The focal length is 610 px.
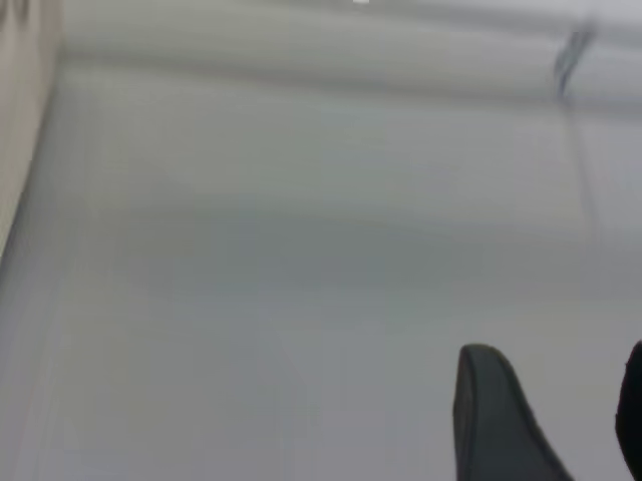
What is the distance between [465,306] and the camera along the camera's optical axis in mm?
630

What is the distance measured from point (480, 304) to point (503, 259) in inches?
2.59

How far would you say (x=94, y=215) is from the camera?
0.63 meters

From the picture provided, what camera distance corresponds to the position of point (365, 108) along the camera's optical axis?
76.7 centimetres

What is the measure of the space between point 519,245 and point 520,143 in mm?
159

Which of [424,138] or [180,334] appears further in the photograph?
[424,138]

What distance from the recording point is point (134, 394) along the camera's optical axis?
1.768ft

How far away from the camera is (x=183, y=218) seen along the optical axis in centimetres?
64.1

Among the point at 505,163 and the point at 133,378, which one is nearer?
the point at 133,378

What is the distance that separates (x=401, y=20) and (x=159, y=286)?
470 millimetres

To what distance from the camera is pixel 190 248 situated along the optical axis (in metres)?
0.62

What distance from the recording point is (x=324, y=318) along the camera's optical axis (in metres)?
0.60

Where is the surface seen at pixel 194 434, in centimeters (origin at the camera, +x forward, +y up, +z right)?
(52.7, -15.9, -11.4)

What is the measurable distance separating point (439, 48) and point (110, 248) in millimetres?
499

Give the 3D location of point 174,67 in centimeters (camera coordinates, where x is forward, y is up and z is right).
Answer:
(75.3, 22.0, -18.7)

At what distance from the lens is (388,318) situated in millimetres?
611

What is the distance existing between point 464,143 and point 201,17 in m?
0.36

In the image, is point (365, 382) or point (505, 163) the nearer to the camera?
point (365, 382)

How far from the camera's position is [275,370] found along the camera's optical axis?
567mm

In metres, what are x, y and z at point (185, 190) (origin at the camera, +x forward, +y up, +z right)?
(0.660, 0.061, -0.153)

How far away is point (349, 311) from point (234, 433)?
16.1 cm
